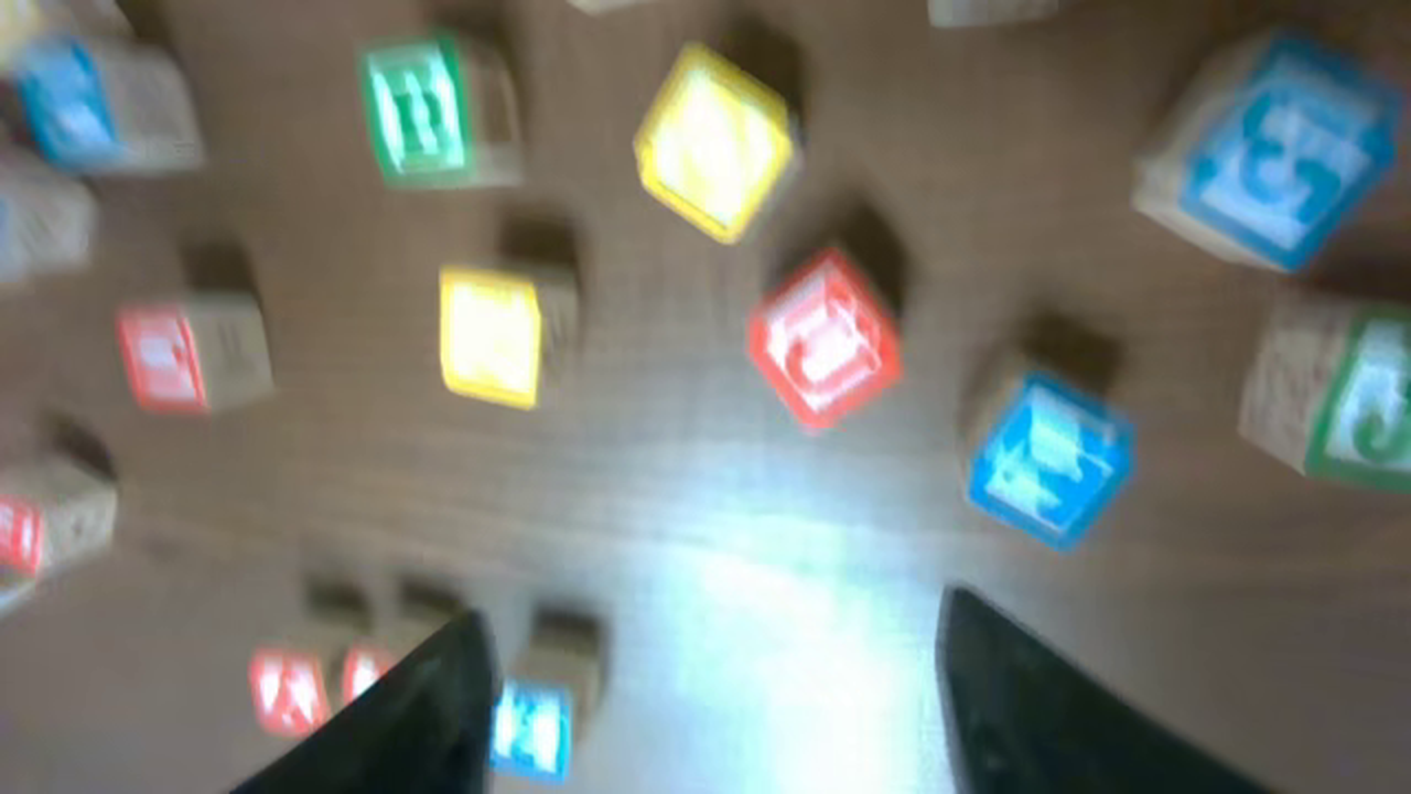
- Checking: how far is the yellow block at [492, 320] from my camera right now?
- about 20.2 centimeters
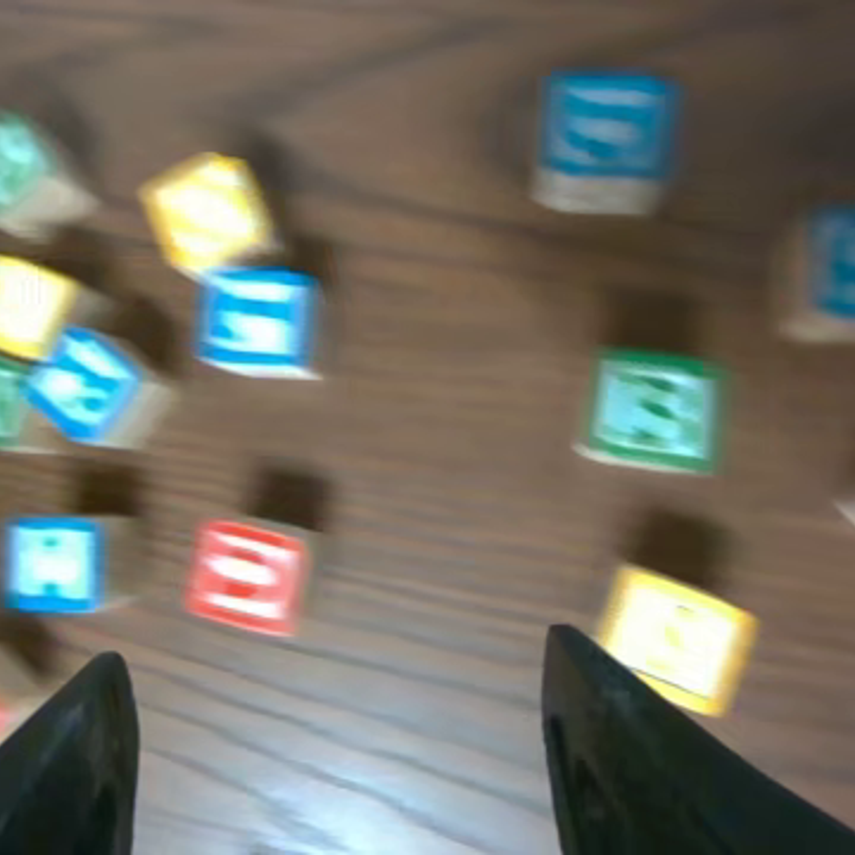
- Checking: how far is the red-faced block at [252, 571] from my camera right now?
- about 23.7 centimeters
